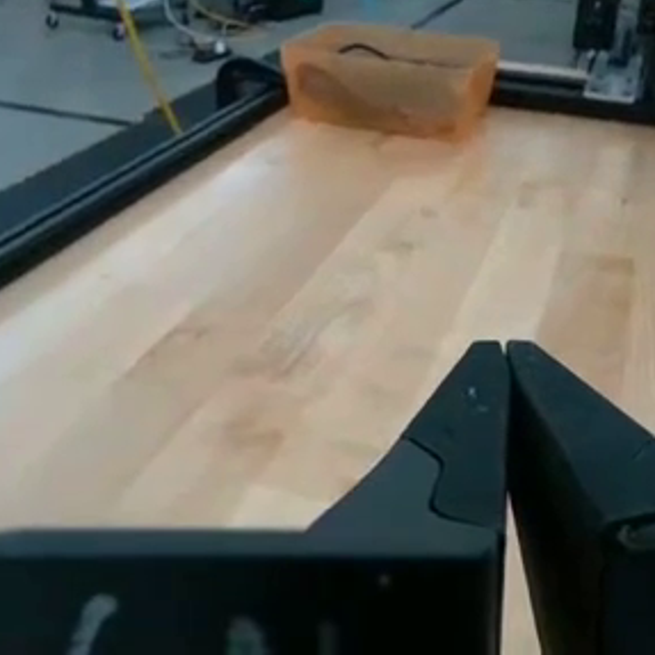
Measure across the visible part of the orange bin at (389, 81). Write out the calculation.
Actual span ≈ 18.7 cm
Edge pixels: (284, 67), (488, 91)
Span in the image = √((488 − 284)² + (91 − 67)²) = 205 px
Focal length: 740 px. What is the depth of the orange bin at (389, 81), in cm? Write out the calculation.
Depth = focal length × actual span ÷ span in the image = 740 × 18.7 ÷ 205 = 67.5 cm
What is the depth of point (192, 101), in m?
3.273
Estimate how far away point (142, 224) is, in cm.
49.3
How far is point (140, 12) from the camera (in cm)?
429.3
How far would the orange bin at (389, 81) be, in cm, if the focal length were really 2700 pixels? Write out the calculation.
Depth = focal length × actual span ÷ span in the image = 2700 × 18.7 ÷ 205 = 246.3 cm
